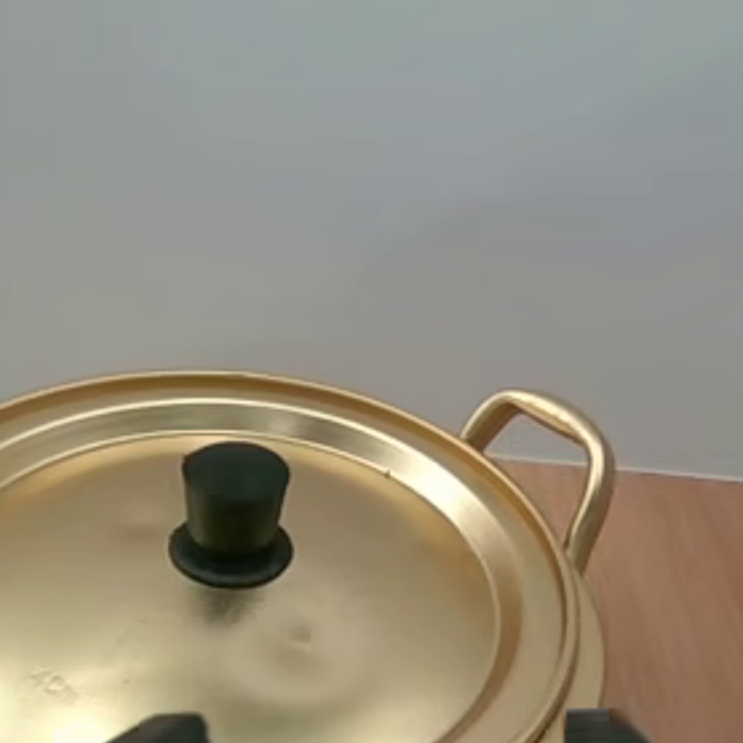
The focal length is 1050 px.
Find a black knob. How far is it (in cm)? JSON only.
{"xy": [228, 546], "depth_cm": 22.4}
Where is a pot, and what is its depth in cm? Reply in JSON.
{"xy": [306, 567], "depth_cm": 23.7}
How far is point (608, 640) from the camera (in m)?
0.352
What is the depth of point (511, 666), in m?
0.231
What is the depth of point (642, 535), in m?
0.410
